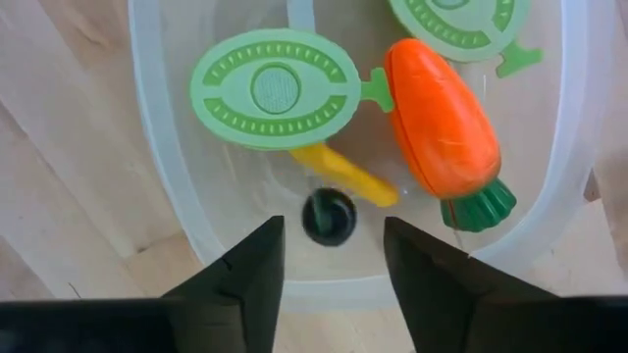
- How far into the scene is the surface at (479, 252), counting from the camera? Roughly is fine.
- 20 cm.
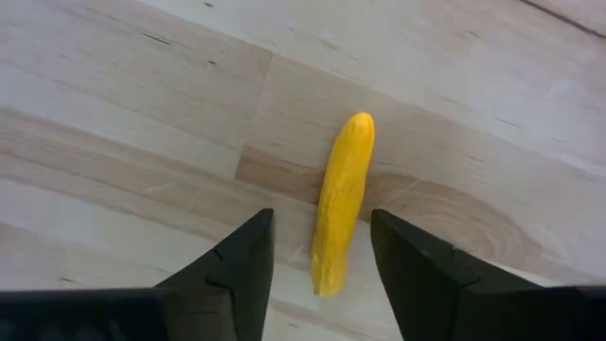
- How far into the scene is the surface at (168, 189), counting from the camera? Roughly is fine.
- 11 cm.
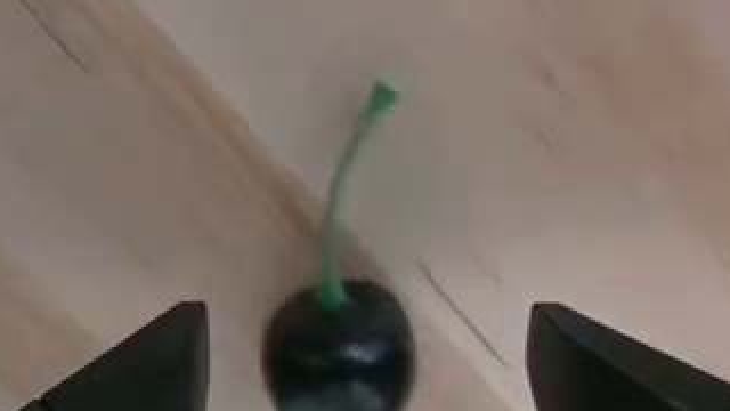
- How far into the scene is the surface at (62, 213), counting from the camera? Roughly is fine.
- 12 cm.
